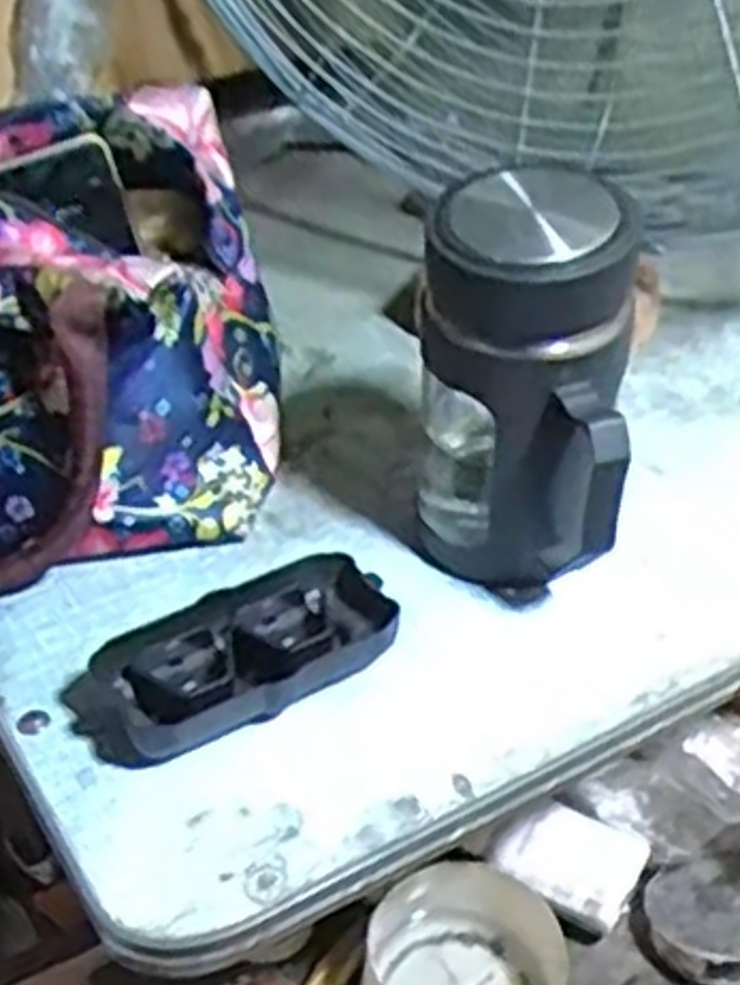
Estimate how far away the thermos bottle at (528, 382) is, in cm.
46.0
